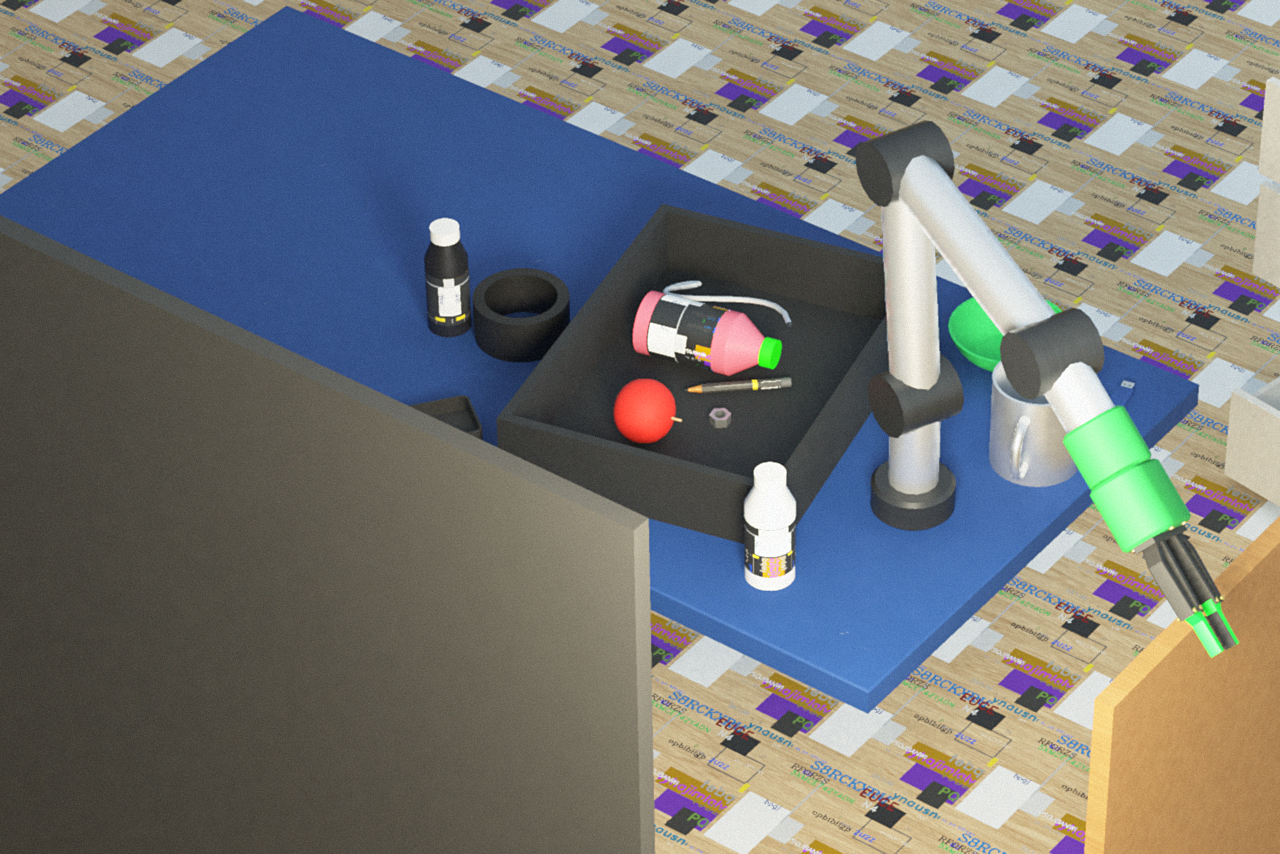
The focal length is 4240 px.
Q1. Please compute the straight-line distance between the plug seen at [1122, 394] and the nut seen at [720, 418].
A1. 0.41 metres.

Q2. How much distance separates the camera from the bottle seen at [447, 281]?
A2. 4.35 metres.

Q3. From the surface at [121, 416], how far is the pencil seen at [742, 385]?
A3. 0.74 metres.

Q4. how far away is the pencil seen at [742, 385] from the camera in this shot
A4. 4.30 metres.

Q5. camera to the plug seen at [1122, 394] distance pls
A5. 4.28 metres.

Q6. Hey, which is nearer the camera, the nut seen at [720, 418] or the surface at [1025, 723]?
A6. The nut seen at [720, 418].

